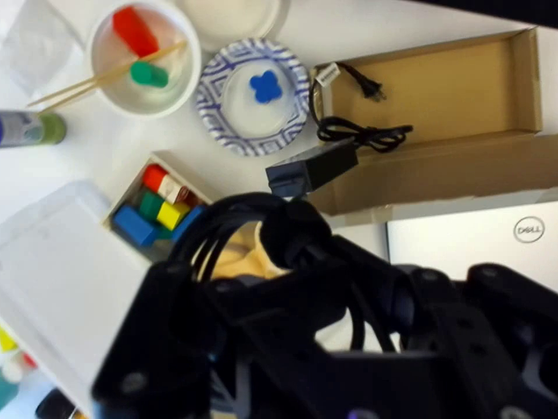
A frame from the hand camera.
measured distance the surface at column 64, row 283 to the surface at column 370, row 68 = 20.2 inches
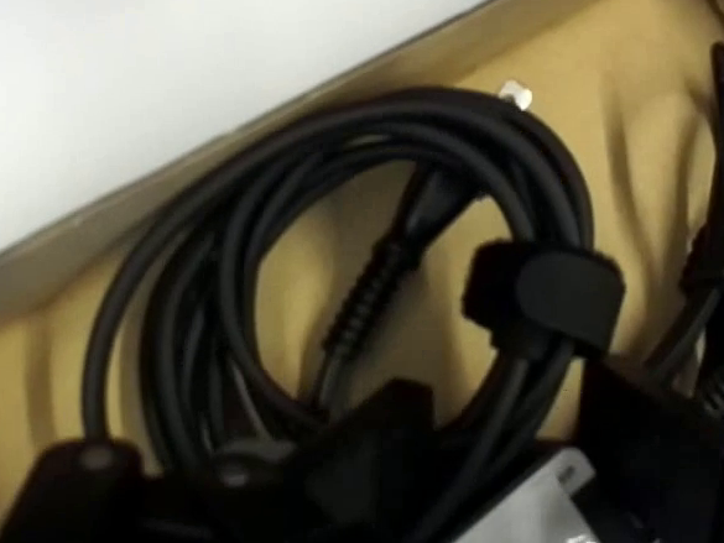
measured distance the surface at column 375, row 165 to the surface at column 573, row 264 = 1.7 inches
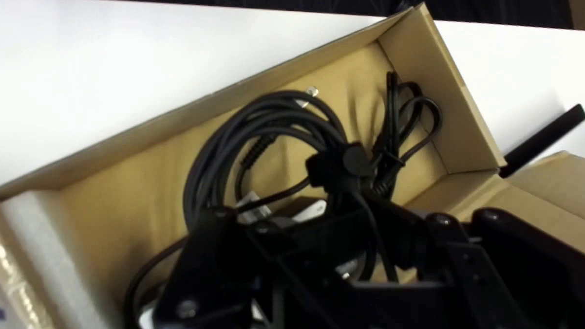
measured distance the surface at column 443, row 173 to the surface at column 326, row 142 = 5.0 inches
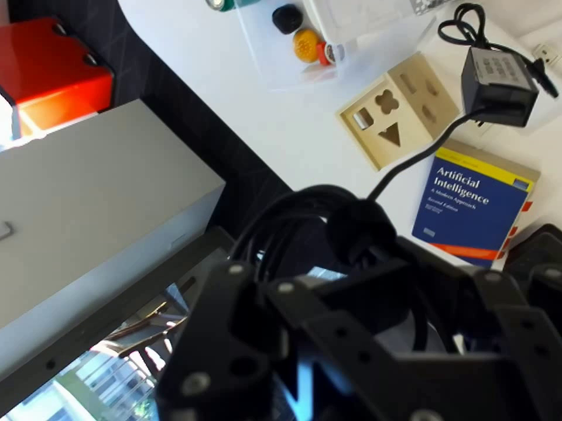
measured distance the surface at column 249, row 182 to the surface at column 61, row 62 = 51.6 inches
